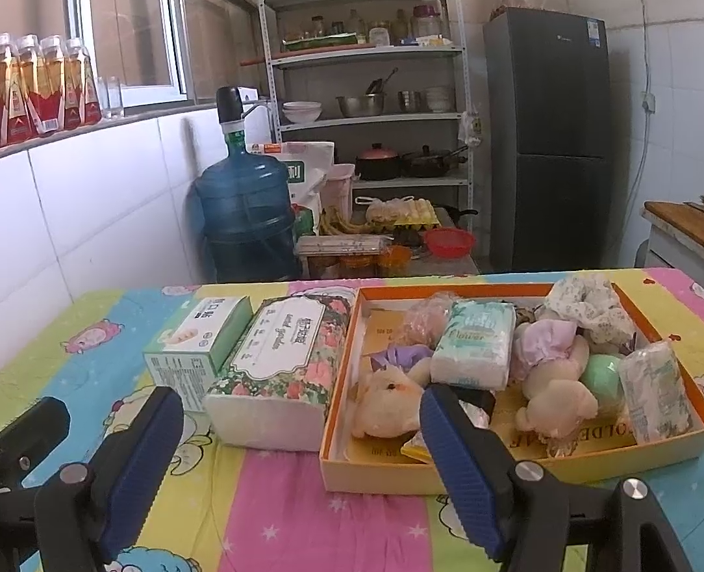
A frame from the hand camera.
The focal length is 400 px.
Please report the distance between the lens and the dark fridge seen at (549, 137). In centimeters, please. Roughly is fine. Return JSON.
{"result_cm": 166}
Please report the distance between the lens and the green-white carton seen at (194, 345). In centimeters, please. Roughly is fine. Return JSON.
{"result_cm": 28}
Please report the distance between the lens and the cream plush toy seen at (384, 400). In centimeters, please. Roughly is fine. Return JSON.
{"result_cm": 26}
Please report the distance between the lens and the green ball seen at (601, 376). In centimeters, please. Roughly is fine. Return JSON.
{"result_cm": 25}
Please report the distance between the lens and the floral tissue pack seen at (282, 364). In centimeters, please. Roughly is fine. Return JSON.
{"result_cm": 27}
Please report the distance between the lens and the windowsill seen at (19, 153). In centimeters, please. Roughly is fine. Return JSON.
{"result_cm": 42}
